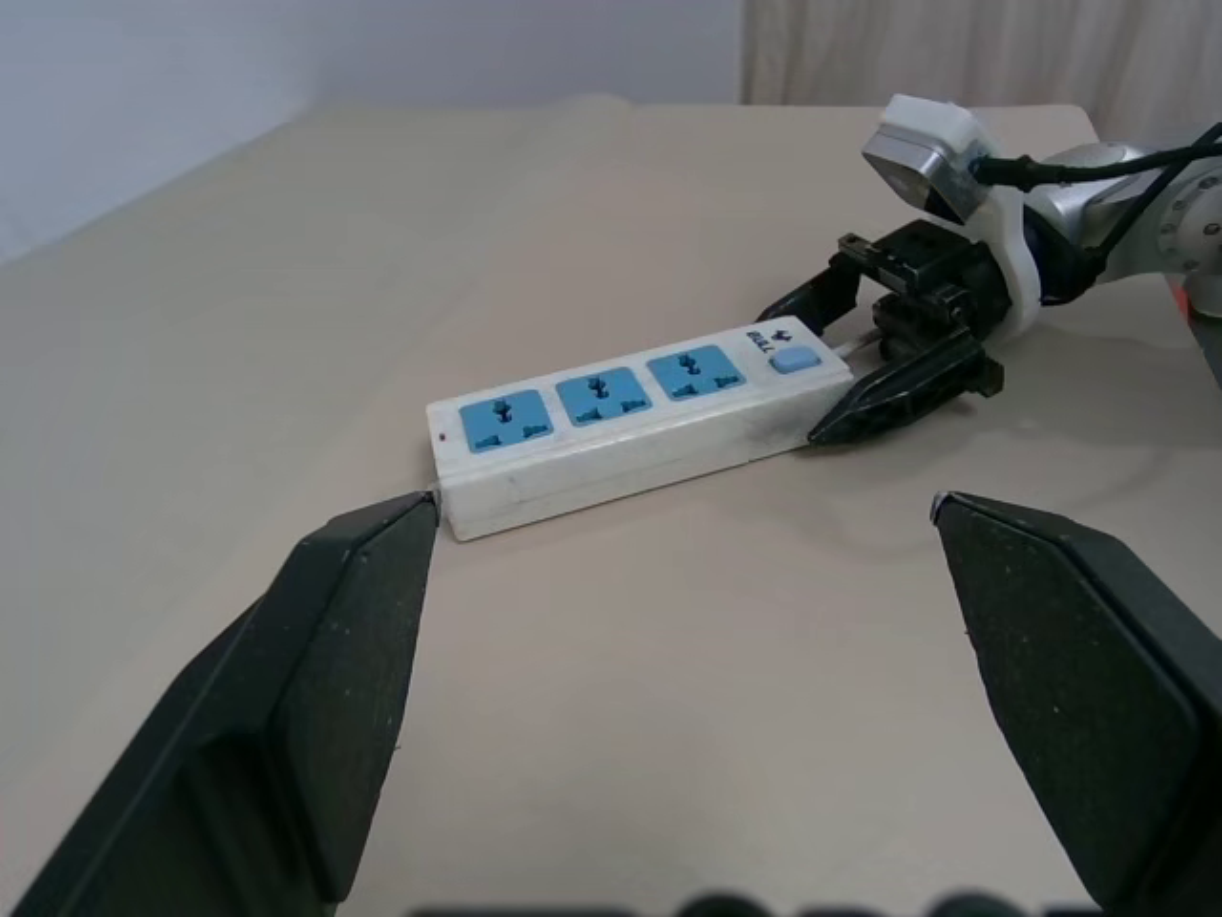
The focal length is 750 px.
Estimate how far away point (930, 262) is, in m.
0.303
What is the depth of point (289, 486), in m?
0.322
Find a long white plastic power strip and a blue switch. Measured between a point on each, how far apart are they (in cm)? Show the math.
Long white plastic power strip: at (527, 449), depth ≈ 28.3 cm
Blue switch: at (787, 362), depth ≈ 31.1 cm
Gap across the image ≈ 11.1 cm
Depth gap = 31.1 - 28.3 = 2.8 cm
Straight-line distance = √(gap across the image² + depth gap²) = √(11.1² + 2.8²) = 11.4 cm
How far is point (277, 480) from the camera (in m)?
0.325
